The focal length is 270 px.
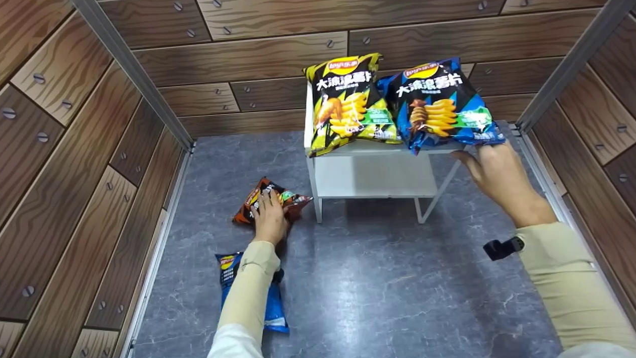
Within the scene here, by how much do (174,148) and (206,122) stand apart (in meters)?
0.149

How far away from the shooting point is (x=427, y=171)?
26.66 inches

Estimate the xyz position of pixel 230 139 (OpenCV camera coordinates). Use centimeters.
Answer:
(-32.4, -14.5, 99.3)

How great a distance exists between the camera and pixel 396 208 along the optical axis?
31.71 inches

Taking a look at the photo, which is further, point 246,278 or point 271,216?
point 271,216

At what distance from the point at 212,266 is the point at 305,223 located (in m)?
0.282

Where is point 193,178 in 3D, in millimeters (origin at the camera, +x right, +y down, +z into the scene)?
(-423, -3, 911)

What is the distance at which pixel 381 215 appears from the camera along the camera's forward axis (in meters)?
0.796

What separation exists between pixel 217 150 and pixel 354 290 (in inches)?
25.62

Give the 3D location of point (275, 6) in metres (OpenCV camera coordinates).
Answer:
(-0.100, -0.406, 0.632)

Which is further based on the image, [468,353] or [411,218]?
[411,218]

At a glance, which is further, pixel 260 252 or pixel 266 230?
pixel 266 230

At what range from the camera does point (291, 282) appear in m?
0.715

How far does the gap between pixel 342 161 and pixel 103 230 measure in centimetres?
61.5

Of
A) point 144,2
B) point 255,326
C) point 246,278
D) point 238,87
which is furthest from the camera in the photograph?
point 238,87

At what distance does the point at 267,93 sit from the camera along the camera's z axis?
33.25 inches

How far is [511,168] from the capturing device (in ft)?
1.442

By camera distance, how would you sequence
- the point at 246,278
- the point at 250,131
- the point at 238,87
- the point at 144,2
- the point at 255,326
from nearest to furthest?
1. the point at 255,326
2. the point at 246,278
3. the point at 144,2
4. the point at 238,87
5. the point at 250,131

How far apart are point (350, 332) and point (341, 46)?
708mm

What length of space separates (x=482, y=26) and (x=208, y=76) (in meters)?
0.734

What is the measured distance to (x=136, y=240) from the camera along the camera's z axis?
756 mm

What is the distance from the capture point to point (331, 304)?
68.2 centimetres

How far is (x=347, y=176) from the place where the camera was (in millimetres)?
681
